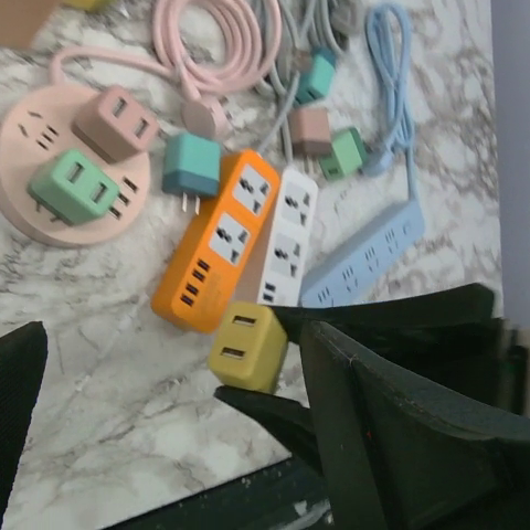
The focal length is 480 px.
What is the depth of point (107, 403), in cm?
36.3
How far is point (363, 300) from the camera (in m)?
0.545
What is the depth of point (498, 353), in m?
0.201
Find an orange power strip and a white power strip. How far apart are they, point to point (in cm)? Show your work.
Orange power strip: at (213, 251), depth ~ 38.4 cm
White power strip: at (272, 281), depth ~ 42.2 cm
Offset across the image ~ 5.8 cm
Depth offset = 42.2 - 38.4 = 3.8 cm
Straight-line distance = sqrt(offset across the image**2 + depth offset**2) = sqrt(5.8**2 + 3.8**2) = 6.9 cm
